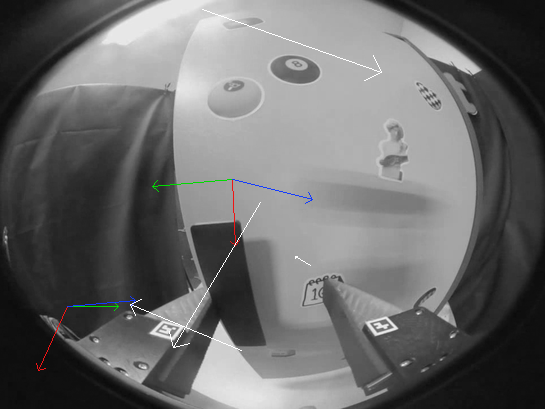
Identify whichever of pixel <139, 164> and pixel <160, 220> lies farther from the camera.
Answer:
pixel <160, 220>
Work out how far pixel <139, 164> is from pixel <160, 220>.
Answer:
12.0 inches
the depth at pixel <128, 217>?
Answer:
22.8 inches
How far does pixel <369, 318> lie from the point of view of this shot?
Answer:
2.9 inches
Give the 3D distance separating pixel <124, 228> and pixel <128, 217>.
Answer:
2.0 inches
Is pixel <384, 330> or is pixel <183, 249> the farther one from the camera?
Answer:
pixel <183, 249>
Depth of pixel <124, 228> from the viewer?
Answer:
21.8 inches
